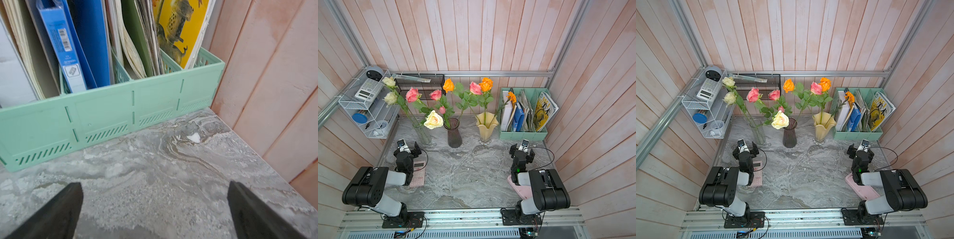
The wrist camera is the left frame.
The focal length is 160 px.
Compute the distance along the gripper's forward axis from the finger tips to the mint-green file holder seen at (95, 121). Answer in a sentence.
Depth-wise, along the approach, the mint-green file holder seen at (95, 121) lies in front of the fingers by 0.117 m.
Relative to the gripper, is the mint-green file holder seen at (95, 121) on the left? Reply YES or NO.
YES.
